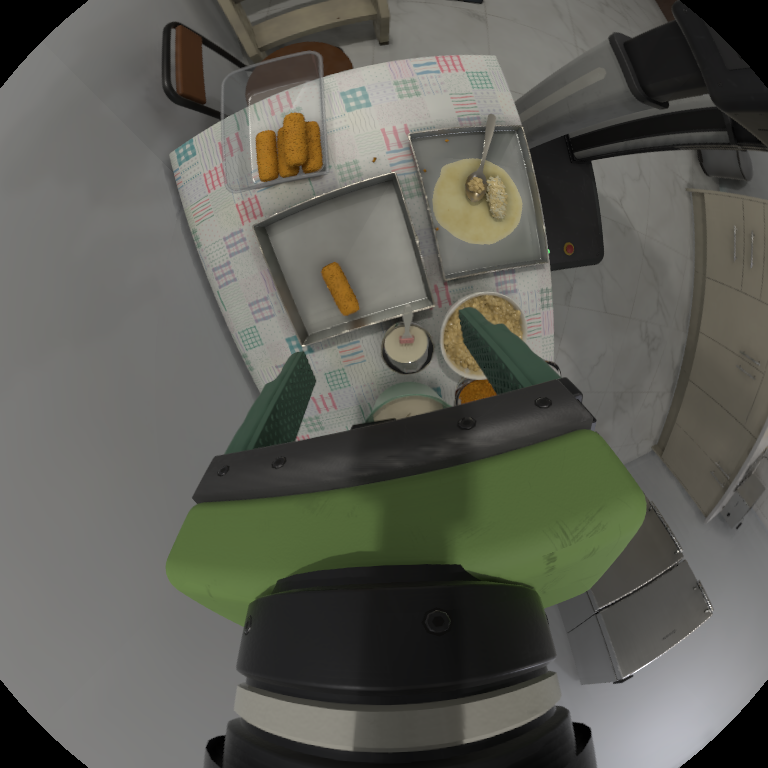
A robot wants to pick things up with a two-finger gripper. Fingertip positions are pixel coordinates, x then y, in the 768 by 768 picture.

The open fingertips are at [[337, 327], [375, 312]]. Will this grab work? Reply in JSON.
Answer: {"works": false, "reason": "misses"}

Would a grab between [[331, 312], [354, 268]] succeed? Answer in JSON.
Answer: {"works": true}

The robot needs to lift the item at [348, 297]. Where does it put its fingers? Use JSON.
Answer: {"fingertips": [[326, 294], [356, 280]]}

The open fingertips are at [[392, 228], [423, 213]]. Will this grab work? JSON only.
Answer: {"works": true}

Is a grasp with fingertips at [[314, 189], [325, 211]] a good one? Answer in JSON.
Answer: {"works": true}

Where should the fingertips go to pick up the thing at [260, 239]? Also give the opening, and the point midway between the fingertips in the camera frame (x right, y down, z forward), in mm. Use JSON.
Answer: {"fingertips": [[263, 270], [287, 260]], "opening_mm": 44, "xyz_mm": [-168, -184, 405]}

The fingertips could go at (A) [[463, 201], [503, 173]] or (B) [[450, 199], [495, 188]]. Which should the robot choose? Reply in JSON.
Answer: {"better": "A", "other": "finger_hits_object"}

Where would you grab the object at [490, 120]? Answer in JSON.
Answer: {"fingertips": [[461, 194], [509, 191]]}

